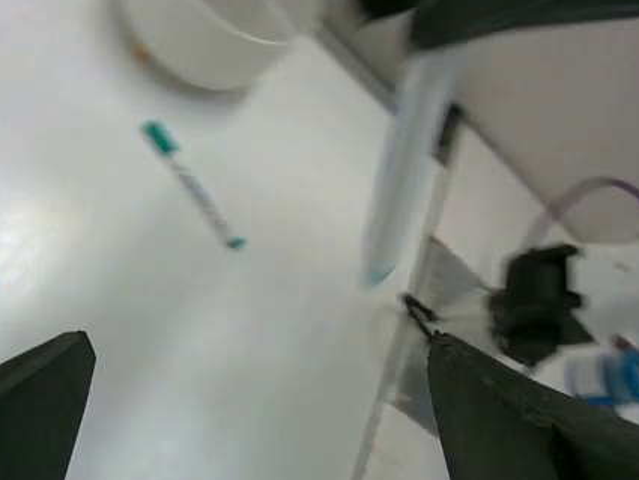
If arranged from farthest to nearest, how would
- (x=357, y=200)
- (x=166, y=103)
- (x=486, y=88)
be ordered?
1. (x=486, y=88)
2. (x=357, y=200)
3. (x=166, y=103)

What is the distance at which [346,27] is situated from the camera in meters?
0.715

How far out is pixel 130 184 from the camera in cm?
44.3

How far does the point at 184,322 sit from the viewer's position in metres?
0.434

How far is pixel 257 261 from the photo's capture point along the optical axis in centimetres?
49.7

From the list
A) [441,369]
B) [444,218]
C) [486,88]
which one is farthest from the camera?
[486,88]

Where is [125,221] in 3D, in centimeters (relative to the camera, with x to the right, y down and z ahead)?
(-14.4, -1.3, 43.1)

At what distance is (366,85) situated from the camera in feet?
2.230

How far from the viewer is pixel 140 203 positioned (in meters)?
0.444

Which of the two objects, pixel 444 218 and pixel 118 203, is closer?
pixel 118 203

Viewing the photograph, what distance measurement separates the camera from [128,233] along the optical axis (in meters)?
0.430

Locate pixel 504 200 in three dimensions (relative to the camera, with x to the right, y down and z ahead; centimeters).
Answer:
(23.6, -4.9, 77.5)

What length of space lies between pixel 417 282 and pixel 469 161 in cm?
21.2

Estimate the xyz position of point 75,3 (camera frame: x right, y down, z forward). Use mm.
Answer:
(-194, -188, 465)

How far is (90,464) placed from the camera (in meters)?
0.359

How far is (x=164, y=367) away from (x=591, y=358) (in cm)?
55.6

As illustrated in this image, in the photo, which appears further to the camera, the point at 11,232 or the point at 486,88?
the point at 486,88

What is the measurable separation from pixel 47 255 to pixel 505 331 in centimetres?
37.2

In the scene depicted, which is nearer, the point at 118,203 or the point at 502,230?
the point at 118,203

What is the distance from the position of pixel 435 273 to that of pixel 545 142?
0.270 metres

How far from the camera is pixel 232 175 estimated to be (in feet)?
1.674

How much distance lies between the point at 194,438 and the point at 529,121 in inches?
22.66

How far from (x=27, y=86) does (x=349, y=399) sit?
35.8cm
